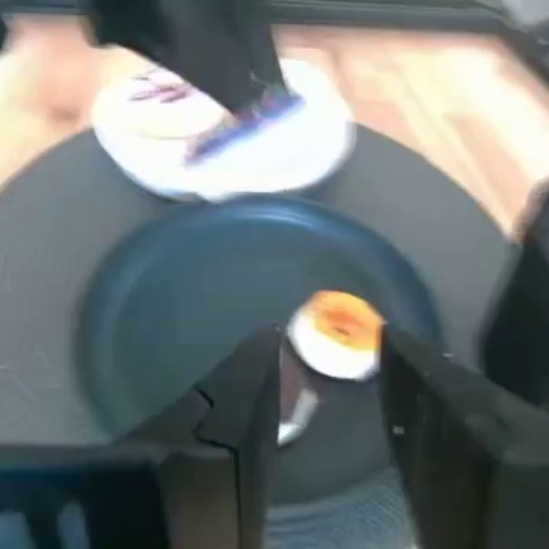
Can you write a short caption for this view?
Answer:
A robot gripper reaches toward a small orange and white item on a dark round plate, with a white plate behind.
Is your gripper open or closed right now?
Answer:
It's open.
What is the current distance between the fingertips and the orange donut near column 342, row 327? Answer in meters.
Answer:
0.157
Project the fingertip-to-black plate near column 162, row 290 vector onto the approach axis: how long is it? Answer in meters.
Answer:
0.172
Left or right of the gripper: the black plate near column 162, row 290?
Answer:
left
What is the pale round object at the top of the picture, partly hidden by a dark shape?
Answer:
It's a white plate with a few items on it.
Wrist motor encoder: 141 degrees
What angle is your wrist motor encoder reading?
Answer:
141 degrees.
